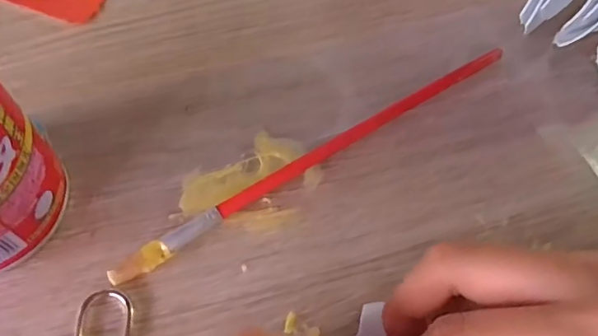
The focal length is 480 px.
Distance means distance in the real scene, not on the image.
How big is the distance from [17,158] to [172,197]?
6.0 centimetres

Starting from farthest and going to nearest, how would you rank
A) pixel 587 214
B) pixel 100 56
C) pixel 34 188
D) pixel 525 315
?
pixel 100 56
pixel 587 214
pixel 34 188
pixel 525 315

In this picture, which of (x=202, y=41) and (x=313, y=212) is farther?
(x=202, y=41)

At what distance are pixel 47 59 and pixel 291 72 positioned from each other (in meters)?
0.115

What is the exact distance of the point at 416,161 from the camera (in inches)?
8.57

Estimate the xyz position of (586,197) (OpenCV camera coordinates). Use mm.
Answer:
(125, 13, 210)

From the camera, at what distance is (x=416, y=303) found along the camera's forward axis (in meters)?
0.154

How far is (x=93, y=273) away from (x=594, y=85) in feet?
0.822

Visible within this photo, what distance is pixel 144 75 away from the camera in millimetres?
229

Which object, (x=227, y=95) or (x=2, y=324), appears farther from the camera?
(x=227, y=95)

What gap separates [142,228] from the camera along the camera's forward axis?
19.1 cm

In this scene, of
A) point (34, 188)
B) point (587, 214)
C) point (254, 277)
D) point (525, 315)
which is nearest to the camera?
point (525, 315)

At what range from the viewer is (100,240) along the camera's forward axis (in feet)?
0.613

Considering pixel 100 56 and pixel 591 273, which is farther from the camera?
pixel 100 56

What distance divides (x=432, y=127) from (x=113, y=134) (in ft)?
0.474

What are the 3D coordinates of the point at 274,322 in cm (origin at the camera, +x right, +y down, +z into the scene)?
(-0.9, 5.7, 17.7)

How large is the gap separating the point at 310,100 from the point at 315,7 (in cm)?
5.9

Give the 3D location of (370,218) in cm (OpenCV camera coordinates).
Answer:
(3.0, 2.1, 20.3)

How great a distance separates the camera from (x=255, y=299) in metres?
0.181

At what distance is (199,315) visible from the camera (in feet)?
0.578

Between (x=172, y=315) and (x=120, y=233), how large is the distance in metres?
0.039

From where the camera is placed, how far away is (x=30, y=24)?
0.772 feet

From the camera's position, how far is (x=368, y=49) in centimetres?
24.4
